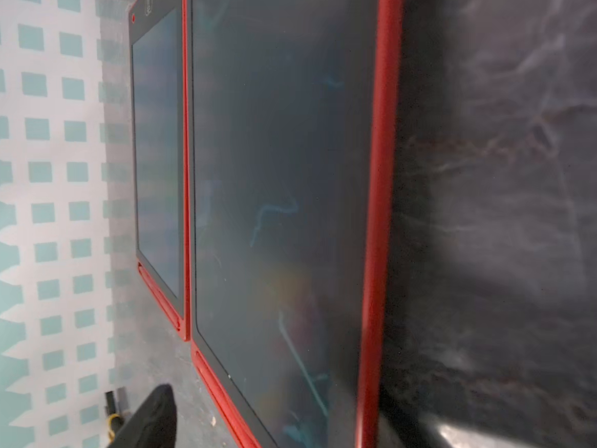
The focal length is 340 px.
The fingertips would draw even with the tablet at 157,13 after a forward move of 19.4 centimeters.
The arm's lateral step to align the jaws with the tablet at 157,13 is 7.6 centimeters to the left.
